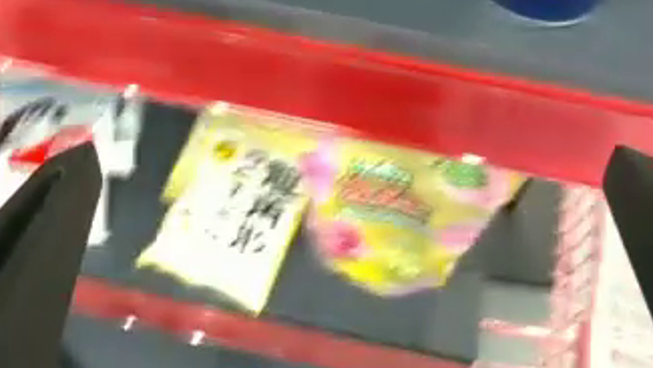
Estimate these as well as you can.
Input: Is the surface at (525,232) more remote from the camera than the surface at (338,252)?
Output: yes
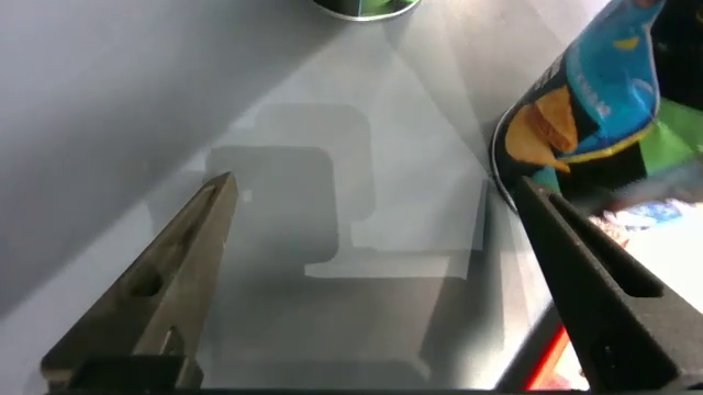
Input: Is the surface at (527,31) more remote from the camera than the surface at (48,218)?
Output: yes
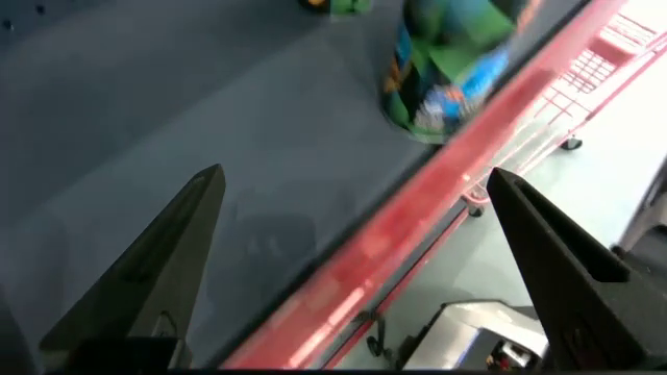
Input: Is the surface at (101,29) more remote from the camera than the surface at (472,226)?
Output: no
